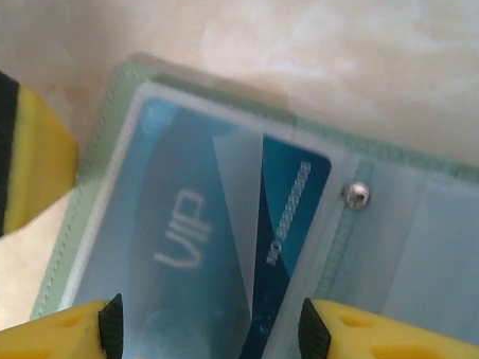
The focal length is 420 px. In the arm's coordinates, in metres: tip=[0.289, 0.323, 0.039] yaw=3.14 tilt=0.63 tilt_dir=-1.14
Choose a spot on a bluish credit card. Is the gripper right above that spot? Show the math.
Bluish credit card: at (188, 244)
Where the gripper would land: (238, 296)
Gap right in the picture ~ -0.016 m
Gap up in the picture ~ 0.015 m
Picture right, in the arm's axes = (cos(yaw), sin(yaw)) = (cos(3.14), sin(3.14)) = (-1.000, 0.002)
Picture up, in the arm's axes = (-sin(yaw), cos(yaw)) = (-0.002, -1.000)
Move = gap right * picture right + gap up * picture up = -0.016 * (-1.000, 0.002) + 0.015 * (-0.002, -1.000) = (0.016, -0.015) m
New position = tip + move = (0.289, 0.323) + (0.016, -0.015) = (0.305, 0.308) m
Length of the move = sqrt(0.016**2 + (-0.015)**2) = 0.022 m
Lined up (within 0.02 m)? 0.022 >= 0.02, so no
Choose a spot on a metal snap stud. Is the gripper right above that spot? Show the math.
Metal snap stud: at (355, 194)
Where the gripper would land: (238, 296)
Gap right in the picture ~ 0.033 m
Gap up in the picture ~ 0.029 m
Picture right, in the arm's axes = (cos(yaw), sin(yaw)) = (cos(3.14), sin(3.14)) = (-1.000, 0.002)
Picture up, in the arm's axes = (-sin(yaw), cos(yaw)) = (-0.002, -1.000)
Move = gap right * picture right + gap up * picture up = 0.033 * (-1.000, 0.002) + 0.029 * (-0.002, -1.000) = (-0.033, -0.029) m
New position = tip + move = (0.289, 0.323) + (-0.033, -0.029) = (0.256, 0.294) m
Length of the move = sqrt((-0.033)**2 + (-0.029)**2) = 0.044 m
Lined up (within 0.02 m)? 0.044 >= 0.02, so no
